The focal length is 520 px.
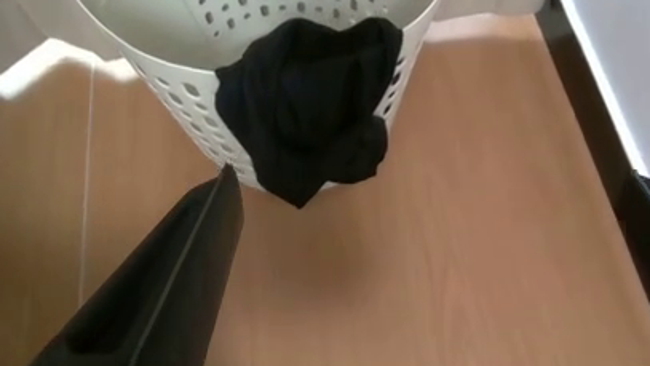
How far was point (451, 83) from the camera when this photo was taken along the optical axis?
910mm

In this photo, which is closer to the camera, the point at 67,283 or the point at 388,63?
the point at 388,63

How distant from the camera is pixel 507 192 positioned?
802 millimetres

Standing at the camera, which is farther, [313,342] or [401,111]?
[401,111]

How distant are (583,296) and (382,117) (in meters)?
0.409

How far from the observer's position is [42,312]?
758 millimetres

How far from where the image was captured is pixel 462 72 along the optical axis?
92.1 centimetres

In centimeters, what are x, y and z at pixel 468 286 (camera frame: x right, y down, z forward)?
(21.0, 15.1, 73.2)

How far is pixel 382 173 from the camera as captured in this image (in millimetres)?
830

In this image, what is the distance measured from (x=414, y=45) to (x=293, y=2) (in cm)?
38.5

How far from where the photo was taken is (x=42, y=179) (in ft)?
2.829

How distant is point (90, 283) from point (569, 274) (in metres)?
0.695

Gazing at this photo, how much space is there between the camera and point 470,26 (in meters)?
0.956

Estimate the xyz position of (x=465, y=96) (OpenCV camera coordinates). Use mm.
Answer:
(247, -151, 895)

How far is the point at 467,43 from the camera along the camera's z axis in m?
0.951

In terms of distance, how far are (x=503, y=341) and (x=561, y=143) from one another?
35.8cm

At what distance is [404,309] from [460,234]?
0.147 m

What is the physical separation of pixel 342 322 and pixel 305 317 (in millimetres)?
52

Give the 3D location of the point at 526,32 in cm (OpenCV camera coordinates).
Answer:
(37.8, -28.2, 95.1)

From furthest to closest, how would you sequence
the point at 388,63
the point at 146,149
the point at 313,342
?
the point at 146,149 > the point at 313,342 > the point at 388,63

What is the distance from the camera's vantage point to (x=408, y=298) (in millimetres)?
730

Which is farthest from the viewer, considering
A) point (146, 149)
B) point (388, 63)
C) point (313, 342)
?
point (146, 149)

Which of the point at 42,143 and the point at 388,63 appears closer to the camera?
the point at 388,63
